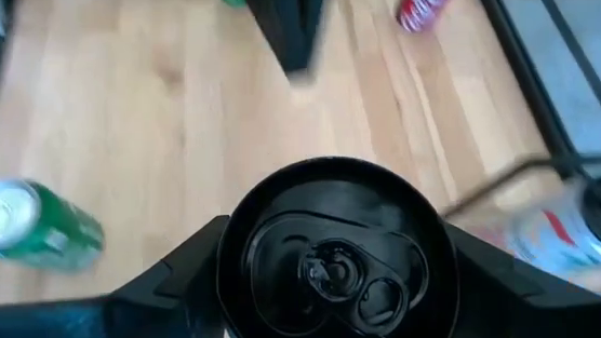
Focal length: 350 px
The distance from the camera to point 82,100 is 44 centimeters.
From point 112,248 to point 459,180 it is 42 centimeters.
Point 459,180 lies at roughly 45 centimeters from the camera.
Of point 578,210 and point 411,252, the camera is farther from point 578,210.
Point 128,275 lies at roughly 36 centimeters from the camera.
